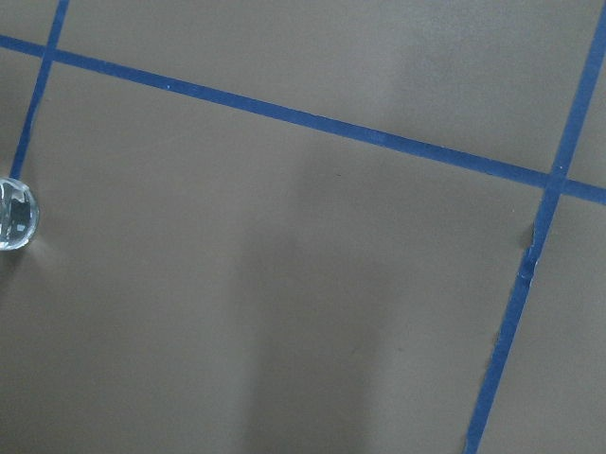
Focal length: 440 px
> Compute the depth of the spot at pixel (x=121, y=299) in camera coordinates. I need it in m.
0.35
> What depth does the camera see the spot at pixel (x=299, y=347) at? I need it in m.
0.32
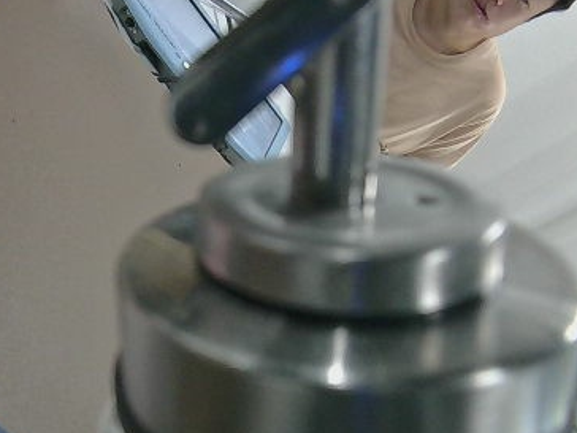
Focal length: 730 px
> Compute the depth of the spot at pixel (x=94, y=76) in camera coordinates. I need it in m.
0.56
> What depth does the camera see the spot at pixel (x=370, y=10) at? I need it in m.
0.20
